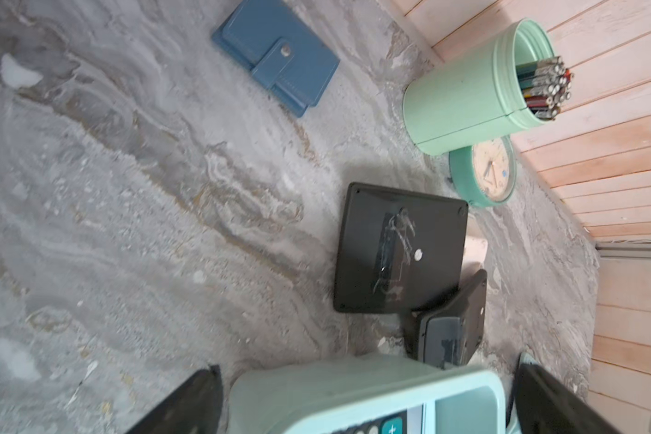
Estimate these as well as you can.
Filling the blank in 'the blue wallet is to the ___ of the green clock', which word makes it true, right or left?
Left
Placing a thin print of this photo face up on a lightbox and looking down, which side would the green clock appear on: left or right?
Right
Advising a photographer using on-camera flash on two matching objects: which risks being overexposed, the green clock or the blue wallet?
The blue wallet
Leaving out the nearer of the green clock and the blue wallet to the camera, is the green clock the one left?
Yes
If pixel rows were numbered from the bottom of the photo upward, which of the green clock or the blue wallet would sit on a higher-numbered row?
The blue wallet
